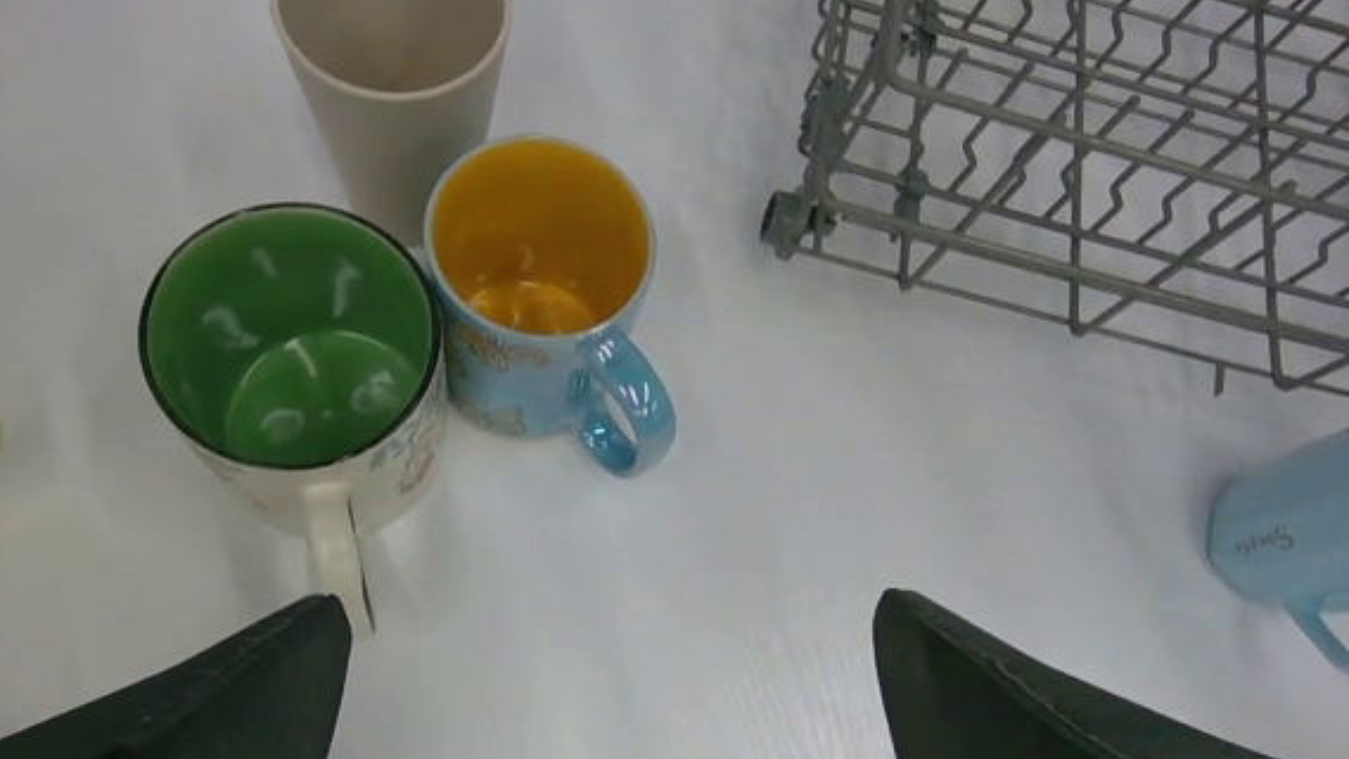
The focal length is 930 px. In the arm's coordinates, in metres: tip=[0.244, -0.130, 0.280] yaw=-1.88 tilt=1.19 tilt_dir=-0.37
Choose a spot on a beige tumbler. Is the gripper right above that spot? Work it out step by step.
Beige tumbler: pixel (392, 15)
Going straight down, the gripper lands at: (525, 731)
Offset right in the image ≈ -0.069 m
Offset up in the image ≈ 0.283 m
Image right, in the arm's axes = (cos(yaw), sin(yaw)) = (cos(-1.88), sin(-1.88)) = (-0.304, -0.953)
Image up, in the arm's axes = (-sin(yaw), cos(yaw)) = (0.953, -0.304)
Move = offset right × image right + offset up × image up = -0.069 × (-0.304, -0.953) + 0.283 × (0.953, -0.304) = (0.291, -0.020) m
New position = tip + move = (0.244, -0.130) + (0.291, -0.020) = (0.535, -0.150) m
Length of the move = √(0.291² + (-0.020)²) = 0.292 m
Lined up (within 0.02 m)? 0.292 ≥ 0.02, so no
